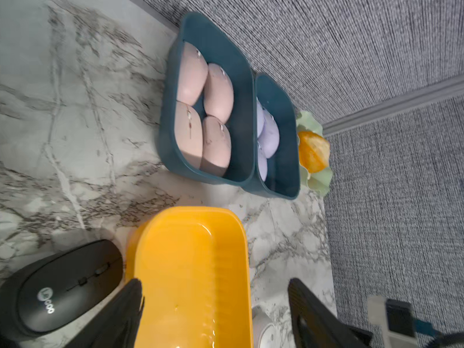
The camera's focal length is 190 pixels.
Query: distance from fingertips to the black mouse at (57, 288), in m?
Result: My estimate: 0.16 m.
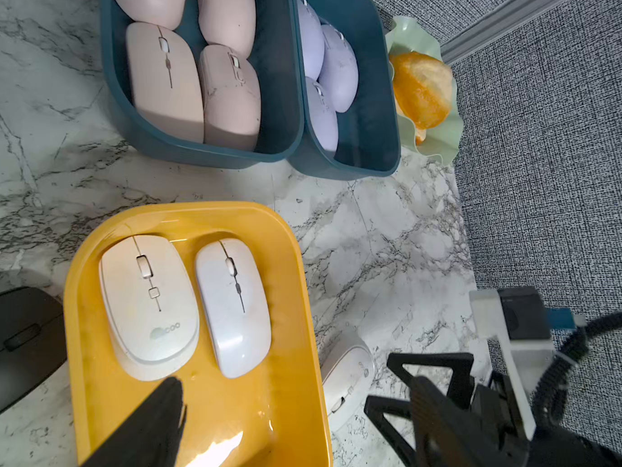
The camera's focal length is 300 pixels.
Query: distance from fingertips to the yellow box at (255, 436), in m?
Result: My estimate: 0.22 m.
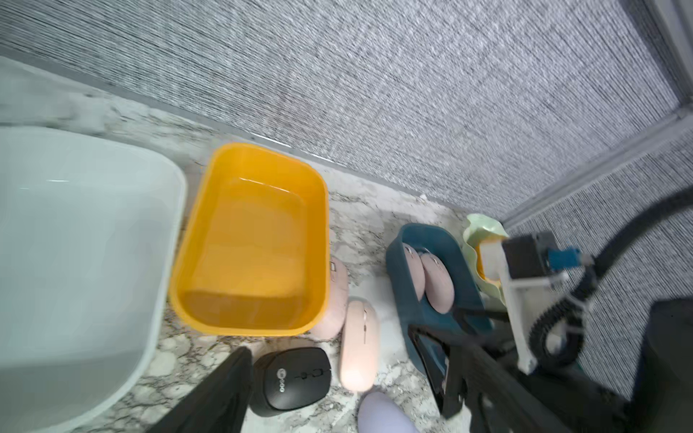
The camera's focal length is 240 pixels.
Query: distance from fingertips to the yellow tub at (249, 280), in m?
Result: My estimate: 0.26 m.
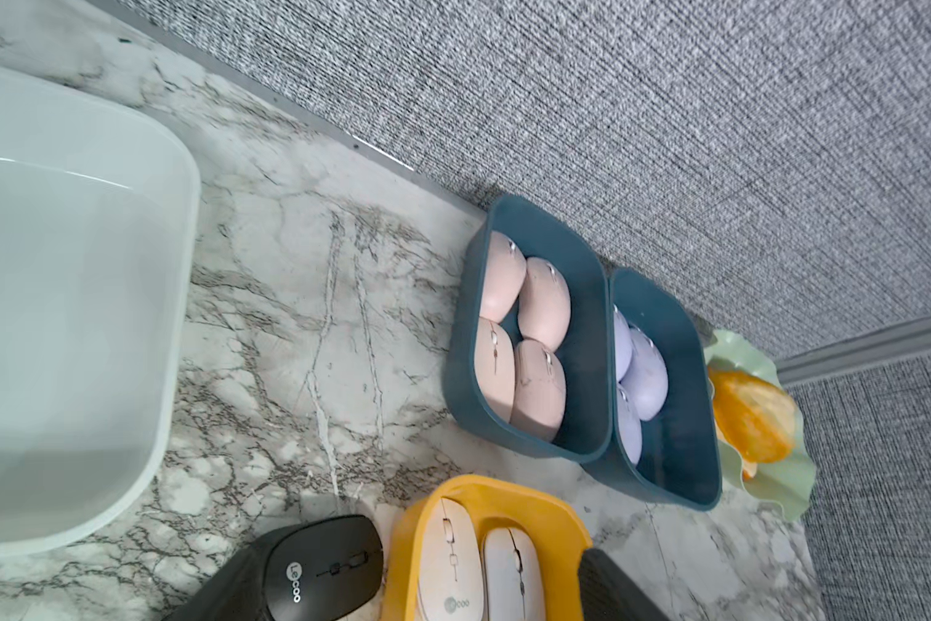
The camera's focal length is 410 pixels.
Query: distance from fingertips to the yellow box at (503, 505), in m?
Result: My estimate: 0.26 m.
